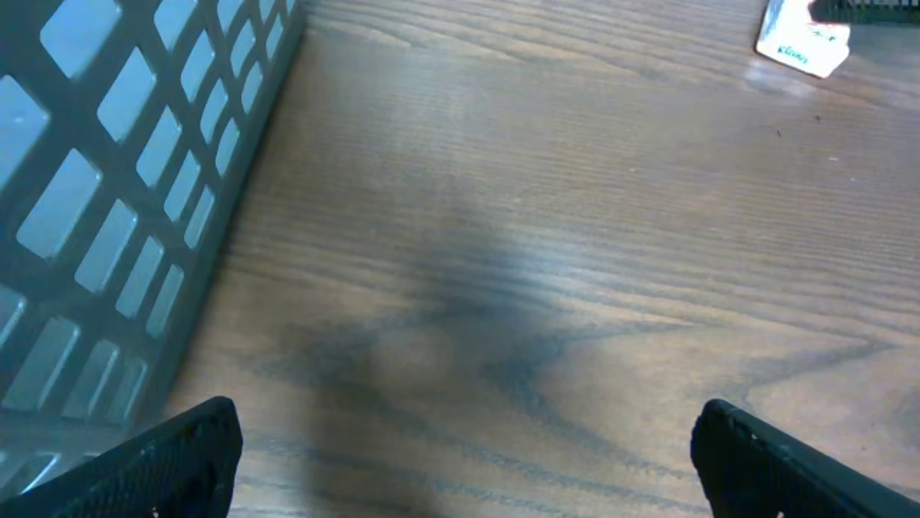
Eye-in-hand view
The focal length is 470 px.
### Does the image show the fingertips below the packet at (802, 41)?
Yes.

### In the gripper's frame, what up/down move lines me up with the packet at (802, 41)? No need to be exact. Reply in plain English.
The gripper's vertical error to the packet at (802, 41), expressed in its own frame, is 7 cm up.

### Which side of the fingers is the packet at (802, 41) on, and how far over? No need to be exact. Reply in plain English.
With respect to the gripper tips, the lateral displacement of the packet at (802, 41) is 25 cm to the right.

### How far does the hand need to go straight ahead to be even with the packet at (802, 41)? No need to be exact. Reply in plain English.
The remaining forward travel before the fingers are even with the packet at (802, 41) is 30 cm.

